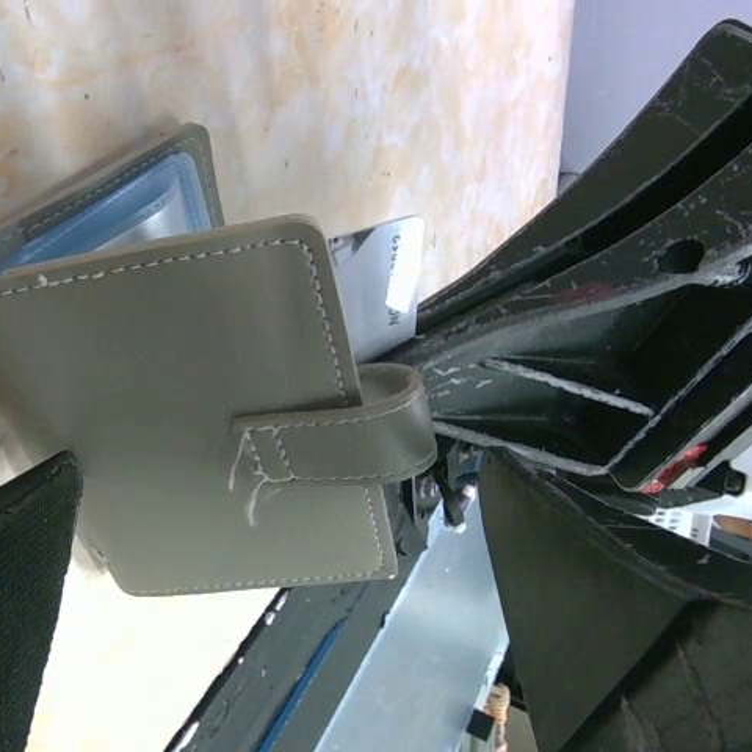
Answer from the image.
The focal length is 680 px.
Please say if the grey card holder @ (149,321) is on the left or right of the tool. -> Left, as far as I can tell.
